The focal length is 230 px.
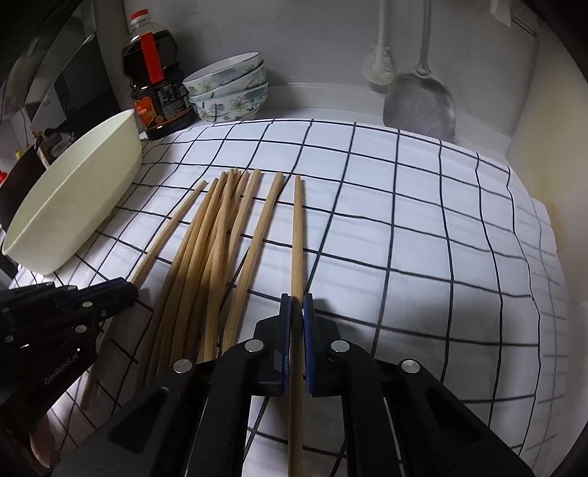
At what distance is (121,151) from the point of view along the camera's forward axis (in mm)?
180

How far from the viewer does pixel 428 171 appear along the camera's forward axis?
0.595 ft

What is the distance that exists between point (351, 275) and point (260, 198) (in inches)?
3.86

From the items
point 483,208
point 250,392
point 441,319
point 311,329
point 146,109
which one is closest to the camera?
point 250,392

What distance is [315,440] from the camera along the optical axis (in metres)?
0.085

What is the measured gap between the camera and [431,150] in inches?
7.26

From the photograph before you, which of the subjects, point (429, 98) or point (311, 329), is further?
point (429, 98)

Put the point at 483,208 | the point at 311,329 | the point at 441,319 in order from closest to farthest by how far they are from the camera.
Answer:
1. the point at 311,329
2. the point at 441,319
3. the point at 483,208

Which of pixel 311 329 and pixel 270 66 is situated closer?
pixel 311 329

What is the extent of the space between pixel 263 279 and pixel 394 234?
0.320 ft

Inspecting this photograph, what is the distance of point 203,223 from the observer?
0.165 m

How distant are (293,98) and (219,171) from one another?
19.8 cm

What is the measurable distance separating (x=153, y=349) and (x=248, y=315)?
0.070m

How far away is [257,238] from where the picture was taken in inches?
6.14

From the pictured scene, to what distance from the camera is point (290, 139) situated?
215 millimetres

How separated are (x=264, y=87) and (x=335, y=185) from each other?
0.627ft

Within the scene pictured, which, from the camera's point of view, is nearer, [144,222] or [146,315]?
[146,315]

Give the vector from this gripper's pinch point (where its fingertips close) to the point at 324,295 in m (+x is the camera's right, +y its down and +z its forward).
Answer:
(0.016, -0.009, 0.003)

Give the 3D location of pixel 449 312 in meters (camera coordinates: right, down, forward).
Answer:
(0.097, 0.039, 0.115)

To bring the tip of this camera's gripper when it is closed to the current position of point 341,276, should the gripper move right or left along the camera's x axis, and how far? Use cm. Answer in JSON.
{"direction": "right", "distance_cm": 2.8}

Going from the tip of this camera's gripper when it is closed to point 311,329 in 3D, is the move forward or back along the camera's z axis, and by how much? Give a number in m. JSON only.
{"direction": "back", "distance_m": 0.040}

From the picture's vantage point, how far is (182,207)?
0.185 metres

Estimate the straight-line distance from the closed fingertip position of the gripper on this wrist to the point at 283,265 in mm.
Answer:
33

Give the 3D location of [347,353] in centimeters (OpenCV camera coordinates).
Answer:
(1.9, 3.7, 7.5)

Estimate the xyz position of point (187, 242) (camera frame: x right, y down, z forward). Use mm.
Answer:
(-81, -6, 158)

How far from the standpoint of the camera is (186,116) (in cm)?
30.7

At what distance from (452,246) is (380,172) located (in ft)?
0.305
